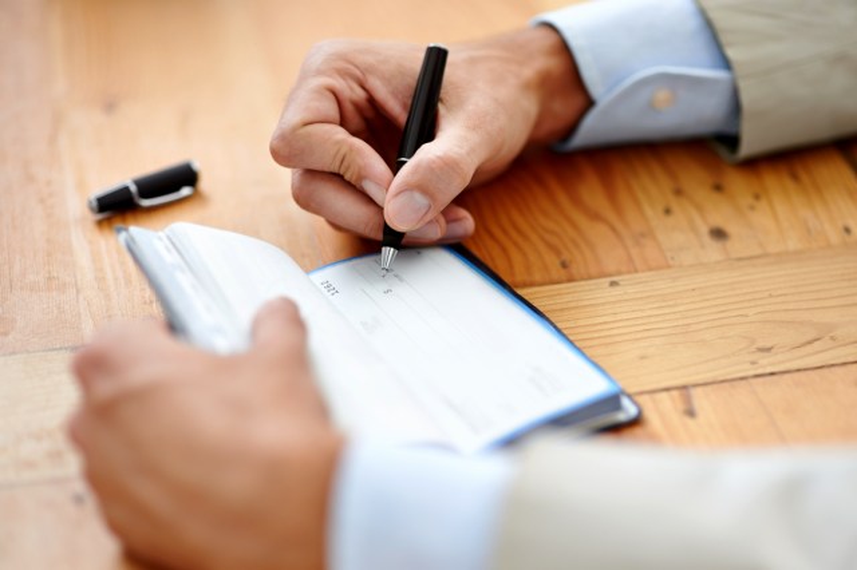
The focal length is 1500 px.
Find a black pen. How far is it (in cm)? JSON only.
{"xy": [415, 133], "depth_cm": 66.0}
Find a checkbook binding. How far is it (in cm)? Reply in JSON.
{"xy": [390, 336], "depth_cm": 60.3}
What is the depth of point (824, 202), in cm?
71.2
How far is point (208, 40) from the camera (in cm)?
82.5
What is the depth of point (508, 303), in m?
0.623
